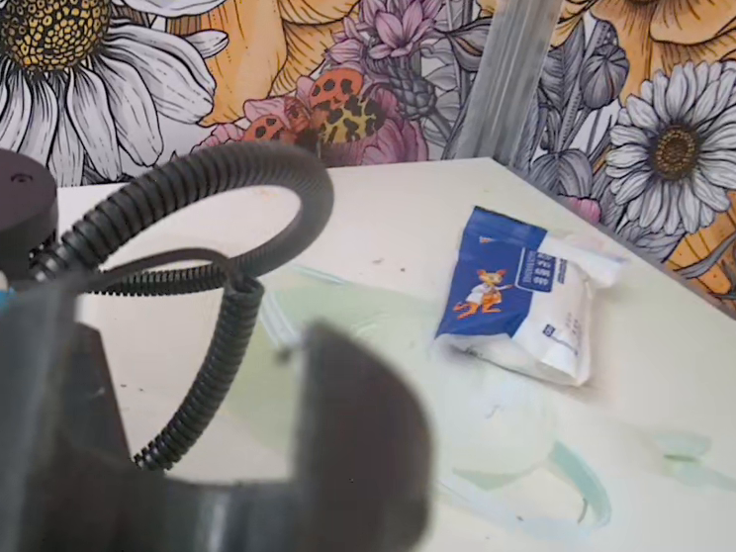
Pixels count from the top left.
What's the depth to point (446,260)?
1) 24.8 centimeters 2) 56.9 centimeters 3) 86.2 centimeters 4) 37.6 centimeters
2
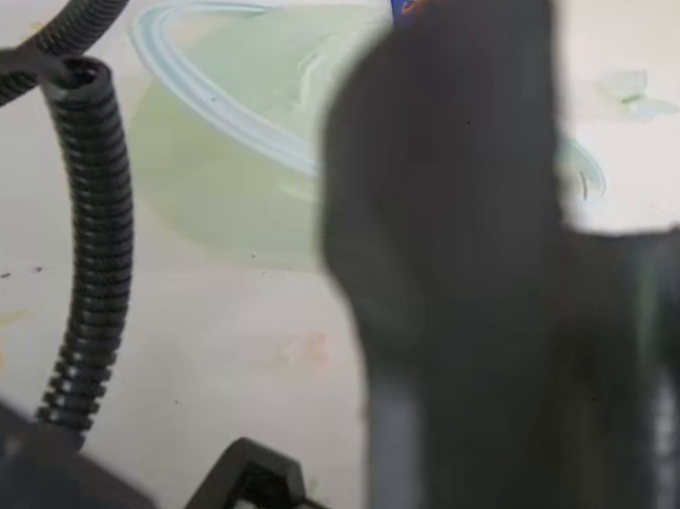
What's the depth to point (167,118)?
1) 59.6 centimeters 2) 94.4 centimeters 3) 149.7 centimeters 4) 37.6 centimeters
4
